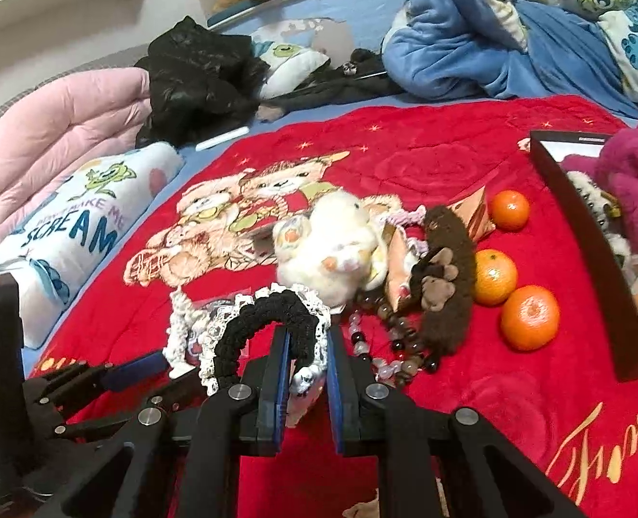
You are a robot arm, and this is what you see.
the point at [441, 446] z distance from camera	6.3 cm
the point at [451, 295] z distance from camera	15.2 cm
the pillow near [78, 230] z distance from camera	37.0 cm
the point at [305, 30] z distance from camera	96.6 cm
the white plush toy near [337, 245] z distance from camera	17.9 cm
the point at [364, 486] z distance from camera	11.4 cm
